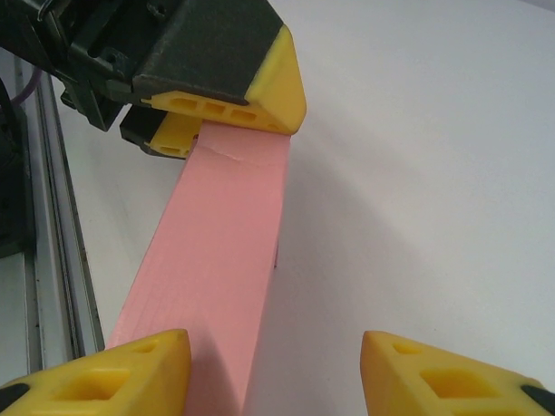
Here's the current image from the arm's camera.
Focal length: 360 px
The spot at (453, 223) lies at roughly 252 mm from the camera.
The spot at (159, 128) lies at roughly 175 mm from the camera.
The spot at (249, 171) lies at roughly 136 mm from the camera.
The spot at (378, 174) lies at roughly 288 mm from the camera.
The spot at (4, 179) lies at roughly 272 mm from the camera.
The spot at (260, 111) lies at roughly 129 mm from the camera.
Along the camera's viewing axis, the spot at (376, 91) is 376 mm out.
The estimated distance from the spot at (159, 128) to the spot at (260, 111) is 69 mm.
